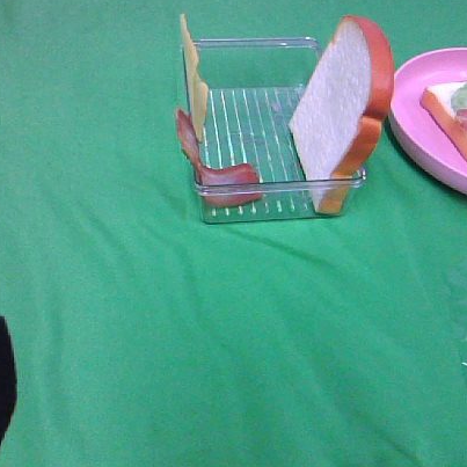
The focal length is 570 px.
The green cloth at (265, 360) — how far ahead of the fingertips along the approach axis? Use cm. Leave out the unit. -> 22.3
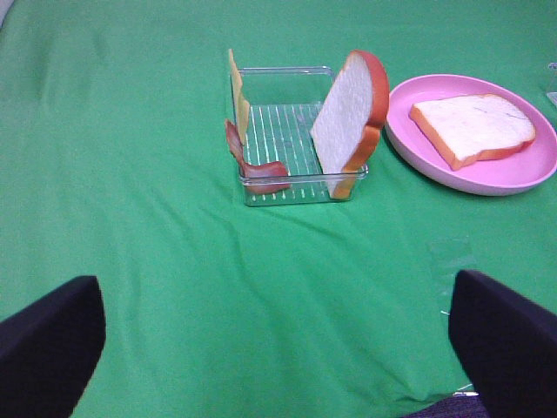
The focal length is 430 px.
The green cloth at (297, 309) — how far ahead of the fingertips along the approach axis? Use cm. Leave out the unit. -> 22.3
